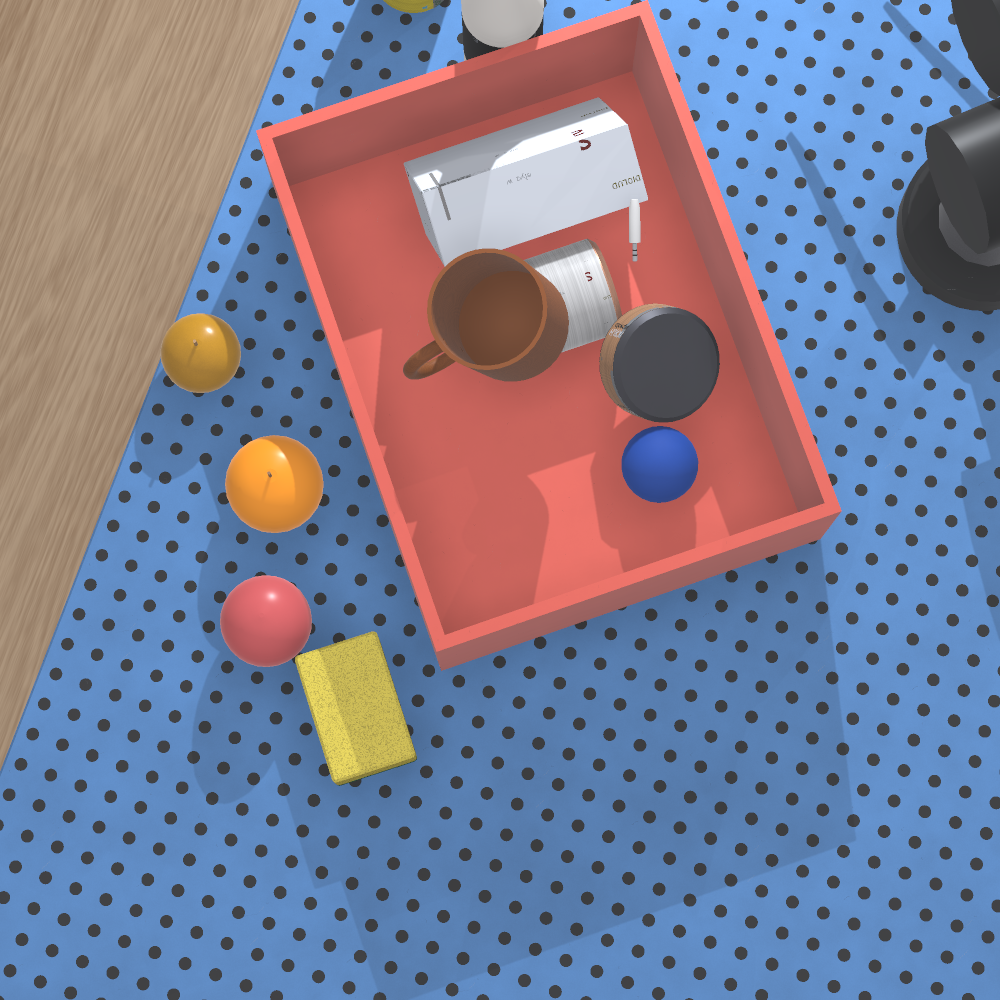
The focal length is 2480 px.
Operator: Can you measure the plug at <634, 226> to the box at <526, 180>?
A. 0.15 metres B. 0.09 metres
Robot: B
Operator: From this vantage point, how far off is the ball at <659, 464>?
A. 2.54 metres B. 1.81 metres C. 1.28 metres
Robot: B
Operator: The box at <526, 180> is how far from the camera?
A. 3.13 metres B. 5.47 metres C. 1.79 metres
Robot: C
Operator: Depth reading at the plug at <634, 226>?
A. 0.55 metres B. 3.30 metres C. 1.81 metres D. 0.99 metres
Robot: C
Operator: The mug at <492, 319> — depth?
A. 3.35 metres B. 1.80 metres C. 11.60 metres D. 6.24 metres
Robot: B
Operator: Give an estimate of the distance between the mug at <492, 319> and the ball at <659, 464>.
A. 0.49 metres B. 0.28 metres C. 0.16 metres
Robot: C
